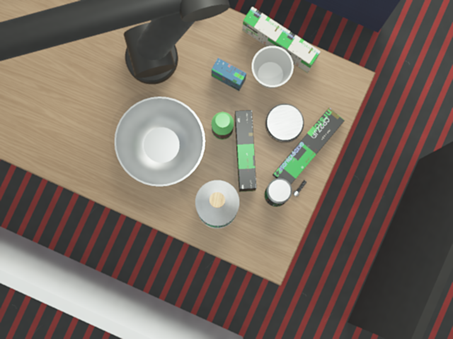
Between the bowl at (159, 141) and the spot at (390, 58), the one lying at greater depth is the spot at (390, 58).
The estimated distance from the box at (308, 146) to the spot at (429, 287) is 40 centimeters.
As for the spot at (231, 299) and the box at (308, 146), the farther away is the spot at (231, 299).
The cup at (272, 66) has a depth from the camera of 238 centimeters.
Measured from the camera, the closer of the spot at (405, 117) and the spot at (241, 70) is the spot at (241, 70).
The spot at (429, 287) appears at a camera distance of 224 centimeters.
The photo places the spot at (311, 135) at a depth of 234 centimeters.
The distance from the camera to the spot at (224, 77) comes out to 231 centimeters.
